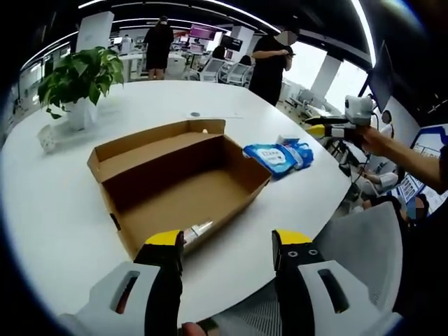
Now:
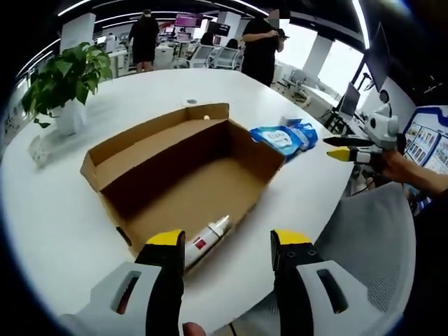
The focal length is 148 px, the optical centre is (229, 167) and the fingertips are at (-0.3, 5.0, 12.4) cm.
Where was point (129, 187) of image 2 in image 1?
[127, 184]
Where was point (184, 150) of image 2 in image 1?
[181, 157]
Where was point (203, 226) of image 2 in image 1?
[187, 227]
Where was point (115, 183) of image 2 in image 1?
[115, 178]
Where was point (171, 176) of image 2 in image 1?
[166, 180]
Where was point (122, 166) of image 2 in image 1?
[124, 165]
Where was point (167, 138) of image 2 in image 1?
[167, 145]
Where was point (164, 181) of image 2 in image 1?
[160, 184]
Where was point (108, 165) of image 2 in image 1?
[111, 163]
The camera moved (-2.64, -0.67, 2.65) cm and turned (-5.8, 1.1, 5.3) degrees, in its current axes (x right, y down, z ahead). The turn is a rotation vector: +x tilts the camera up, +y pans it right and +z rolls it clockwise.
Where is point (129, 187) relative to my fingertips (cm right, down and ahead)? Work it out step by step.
Same point in image 1: (127, 184)
Lens distortion: too large to triangulate
Depth by eye ≈ 19.1 cm
Right of the camera ≈ -15.6 cm
Down from the camera ≈ 3.3 cm
Offset = (right, down, depth) - fingertips = (-15.6, 3.3, 19.1) - (-0.3, 5.0, 12.4) = (-15.3, -1.7, 6.7) cm
Between the fingers? no
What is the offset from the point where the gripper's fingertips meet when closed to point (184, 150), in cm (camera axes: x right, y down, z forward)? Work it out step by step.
Same point in image 1: (181, 157)
Lens distortion: small
Without the rotation = (181, 157) rotated by (5.8, -1.1, -5.3) degrees = (176, 146)
Disparity in x = 176 - 184 = -8 px, too small to triangulate
Depth by eye ≈ 26.2 cm
Right of the camera ≈ -8.3 cm
Down from the camera ≈ -3.1 cm
Offset = (right, down, depth) - fingertips = (-8.3, -3.1, 26.2) - (-0.3, 5.0, 12.4) = (-8.0, -8.1, 13.8) cm
Between the fingers? no
